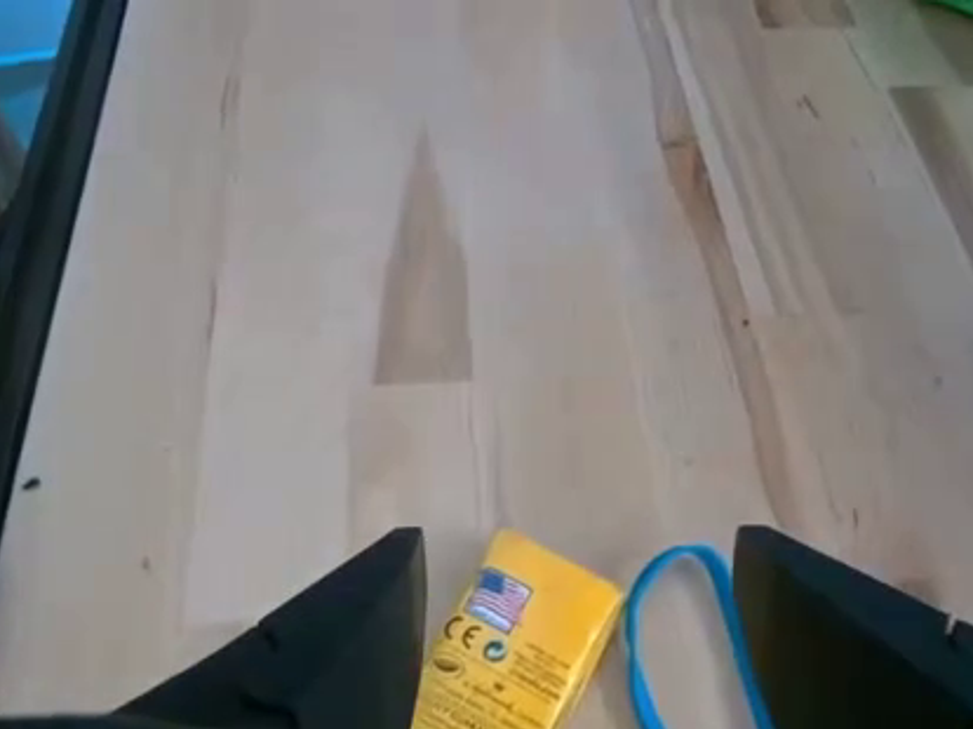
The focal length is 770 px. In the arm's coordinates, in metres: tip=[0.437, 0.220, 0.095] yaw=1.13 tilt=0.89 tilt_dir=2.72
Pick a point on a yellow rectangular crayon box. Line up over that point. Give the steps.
Yellow rectangular crayon box: pixel (520, 645)
Spot straight below the gripper: (575, 680)
Error right in the image ≈ -0.013 m
Error up in the image ≈ 0.008 m
Image right, in the arm's axes = (cos(yaw), sin(yaw)) = (cos(1.13), sin(1.13)) = (0.427, 0.904)
Image up, in the arm's axes = (-sin(yaw), cos(yaw)) = (-0.904, 0.427)
Move = error right * image right + error up * image up = -0.013 * (0.427, 0.904) + 0.008 * (-0.904, 0.427) = (-0.013, -0.008) m
Target = tip + move = (0.437, 0.220) + (-0.013, -0.008) = (0.424, 0.212) m
Distance to move = sqrt((-0.013)^2 + (-0.008)^2) = 0.015 m
Already lined up (within 0.02 m)? 0.015 < 0.02, so yes
